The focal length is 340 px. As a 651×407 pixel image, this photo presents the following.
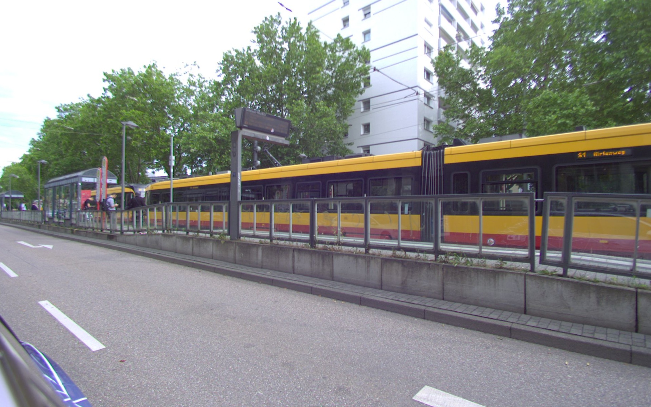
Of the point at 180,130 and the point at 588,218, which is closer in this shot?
the point at 588,218

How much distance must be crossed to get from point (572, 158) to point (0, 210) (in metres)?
52.2

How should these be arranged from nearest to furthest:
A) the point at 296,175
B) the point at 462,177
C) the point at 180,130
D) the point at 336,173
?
the point at 462,177 → the point at 336,173 → the point at 296,175 → the point at 180,130

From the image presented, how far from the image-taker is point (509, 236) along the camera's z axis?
941 cm

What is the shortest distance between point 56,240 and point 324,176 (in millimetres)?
13201

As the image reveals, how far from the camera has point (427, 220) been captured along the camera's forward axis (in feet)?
36.4

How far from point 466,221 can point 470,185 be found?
258cm

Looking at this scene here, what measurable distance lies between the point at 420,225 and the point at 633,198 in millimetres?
7611

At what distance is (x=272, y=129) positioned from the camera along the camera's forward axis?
356 inches

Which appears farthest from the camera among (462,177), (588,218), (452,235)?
(462,177)

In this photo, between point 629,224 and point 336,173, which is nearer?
point 629,224

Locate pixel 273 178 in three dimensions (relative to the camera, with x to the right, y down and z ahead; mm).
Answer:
(-2232, -1110, 16090)

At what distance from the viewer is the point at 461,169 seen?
10.4 meters

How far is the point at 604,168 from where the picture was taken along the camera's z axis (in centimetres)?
976

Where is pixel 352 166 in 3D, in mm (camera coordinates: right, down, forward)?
(1227, -1350, 13067)

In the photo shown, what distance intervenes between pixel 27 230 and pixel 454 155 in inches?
1087

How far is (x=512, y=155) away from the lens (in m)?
9.44

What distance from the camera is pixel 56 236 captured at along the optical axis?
17.4 meters

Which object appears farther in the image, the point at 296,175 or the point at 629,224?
the point at 296,175

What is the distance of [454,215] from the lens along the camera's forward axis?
10.4 meters

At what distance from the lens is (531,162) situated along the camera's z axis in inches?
360

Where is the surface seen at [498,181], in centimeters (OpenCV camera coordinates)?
(507, -58, 961)

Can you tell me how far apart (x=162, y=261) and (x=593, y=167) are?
12.6 metres
